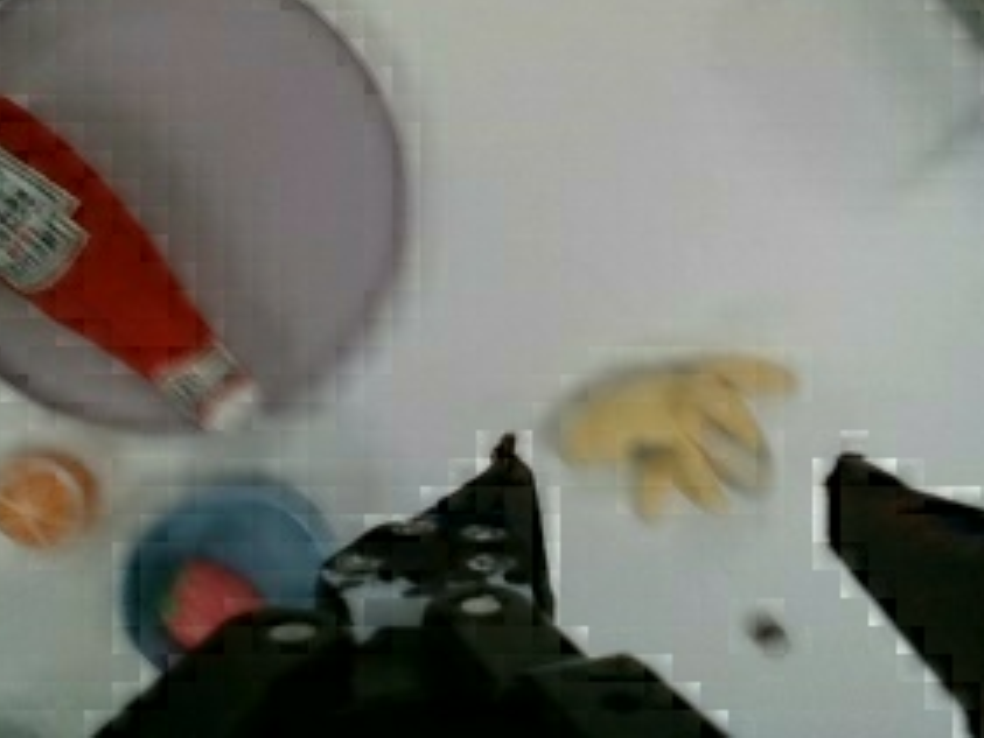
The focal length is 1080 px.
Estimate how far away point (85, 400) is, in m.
0.578
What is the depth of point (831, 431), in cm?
58.9
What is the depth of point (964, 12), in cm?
59.2
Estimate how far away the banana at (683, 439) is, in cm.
58.8
